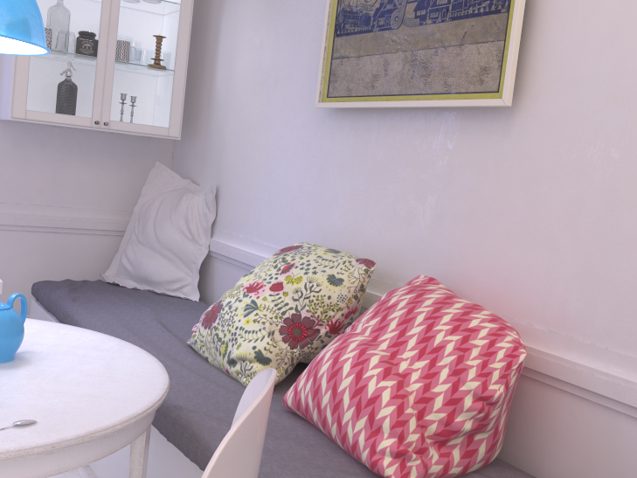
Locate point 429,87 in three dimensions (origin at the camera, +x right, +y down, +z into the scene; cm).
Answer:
(34, -46, 236)

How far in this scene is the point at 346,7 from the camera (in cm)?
276

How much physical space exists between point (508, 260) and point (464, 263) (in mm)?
169

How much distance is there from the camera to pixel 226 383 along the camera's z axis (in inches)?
94.4

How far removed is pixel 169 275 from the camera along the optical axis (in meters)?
3.73

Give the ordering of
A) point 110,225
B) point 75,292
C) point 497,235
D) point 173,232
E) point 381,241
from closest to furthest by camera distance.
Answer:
point 497,235
point 381,241
point 75,292
point 173,232
point 110,225

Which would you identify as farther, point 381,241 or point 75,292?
point 75,292

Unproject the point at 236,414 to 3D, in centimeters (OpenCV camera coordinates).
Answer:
(-16, 33, 146)

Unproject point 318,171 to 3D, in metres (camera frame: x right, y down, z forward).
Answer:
(0.00, -0.26, 2.98)

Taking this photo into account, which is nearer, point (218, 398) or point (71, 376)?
point (71, 376)

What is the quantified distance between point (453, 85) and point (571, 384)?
905mm

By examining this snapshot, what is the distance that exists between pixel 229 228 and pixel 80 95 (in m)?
0.92

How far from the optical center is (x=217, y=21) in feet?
12.6

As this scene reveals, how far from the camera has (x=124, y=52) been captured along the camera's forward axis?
143 inches

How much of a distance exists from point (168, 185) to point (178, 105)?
0.44 m

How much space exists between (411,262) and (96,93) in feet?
6.18

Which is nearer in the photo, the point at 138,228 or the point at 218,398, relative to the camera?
the point at 218,398

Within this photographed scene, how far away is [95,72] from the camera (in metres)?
3.57

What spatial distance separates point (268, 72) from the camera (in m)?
3.36

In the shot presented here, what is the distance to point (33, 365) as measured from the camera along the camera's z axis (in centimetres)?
185

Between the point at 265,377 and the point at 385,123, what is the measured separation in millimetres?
1480

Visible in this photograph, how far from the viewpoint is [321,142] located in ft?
9.75

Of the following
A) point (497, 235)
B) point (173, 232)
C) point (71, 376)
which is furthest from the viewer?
point (173, 232)
